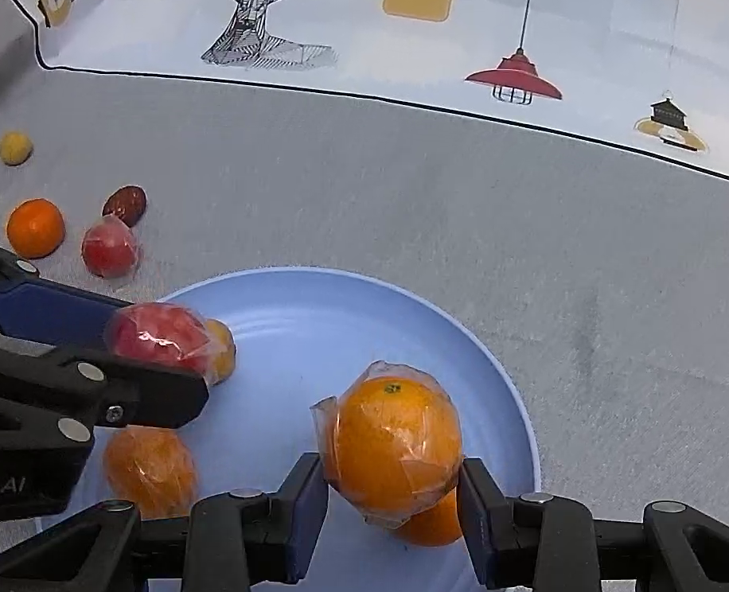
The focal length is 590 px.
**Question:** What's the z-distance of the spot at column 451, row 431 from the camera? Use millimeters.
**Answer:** It's about 136 mm away.

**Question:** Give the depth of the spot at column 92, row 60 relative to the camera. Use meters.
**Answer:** Roughly 0.507 m from the viewpoint.

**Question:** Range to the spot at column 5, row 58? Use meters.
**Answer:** Somewhere near 0.431 m.

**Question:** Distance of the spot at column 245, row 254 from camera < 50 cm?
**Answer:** Yes.

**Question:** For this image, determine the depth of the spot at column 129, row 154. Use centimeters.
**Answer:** Maybe 39.9 cm.

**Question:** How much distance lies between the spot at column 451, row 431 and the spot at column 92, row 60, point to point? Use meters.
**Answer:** Straight line: 0.537 m.

